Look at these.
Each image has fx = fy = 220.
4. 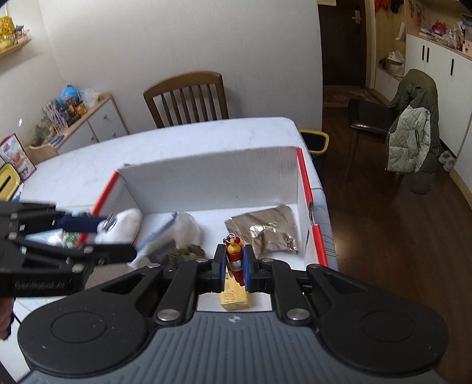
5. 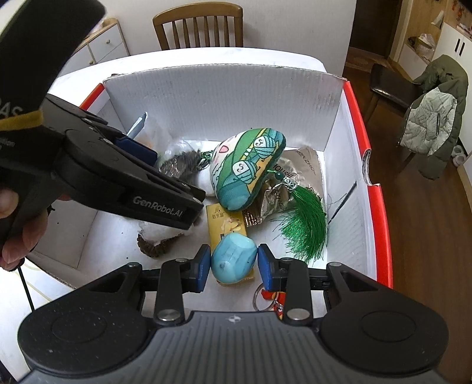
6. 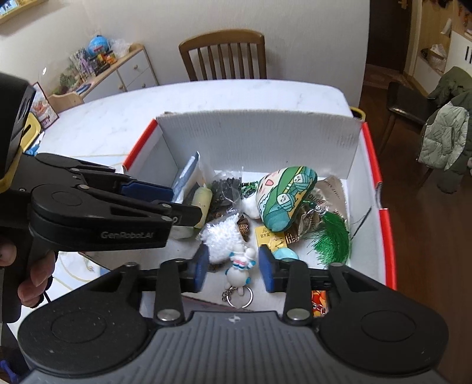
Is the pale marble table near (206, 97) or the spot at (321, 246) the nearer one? the spot at (321, 246)
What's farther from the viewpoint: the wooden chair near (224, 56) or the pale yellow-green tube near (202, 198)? the wooden chair
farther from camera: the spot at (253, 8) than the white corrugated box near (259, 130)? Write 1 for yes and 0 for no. 1
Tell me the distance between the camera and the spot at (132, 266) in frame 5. approximately 0.085m
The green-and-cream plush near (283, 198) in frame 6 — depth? approximately 0.221m
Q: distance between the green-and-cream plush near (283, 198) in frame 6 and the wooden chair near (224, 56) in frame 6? approximately 1.090m
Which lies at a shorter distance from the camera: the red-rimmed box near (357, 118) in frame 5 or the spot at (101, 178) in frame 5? the spot at (101, 178) in frame 5
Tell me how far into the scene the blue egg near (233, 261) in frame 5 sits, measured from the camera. approximately 0.134m
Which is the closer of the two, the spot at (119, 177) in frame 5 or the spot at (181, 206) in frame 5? the spot at (119, 177) in frame 5
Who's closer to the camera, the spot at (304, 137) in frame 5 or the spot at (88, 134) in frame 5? the spot at (88, 134) in frame 5
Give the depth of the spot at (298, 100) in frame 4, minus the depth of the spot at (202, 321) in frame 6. 1.114m
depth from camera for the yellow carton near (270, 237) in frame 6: approximately 0.237m
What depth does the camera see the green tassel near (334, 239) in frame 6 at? approximately 0.231m
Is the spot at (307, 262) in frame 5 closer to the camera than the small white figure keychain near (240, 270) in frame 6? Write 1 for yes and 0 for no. 1
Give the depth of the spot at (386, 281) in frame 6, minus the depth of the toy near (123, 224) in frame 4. -0.050m
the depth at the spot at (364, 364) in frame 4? approximately 0.032m
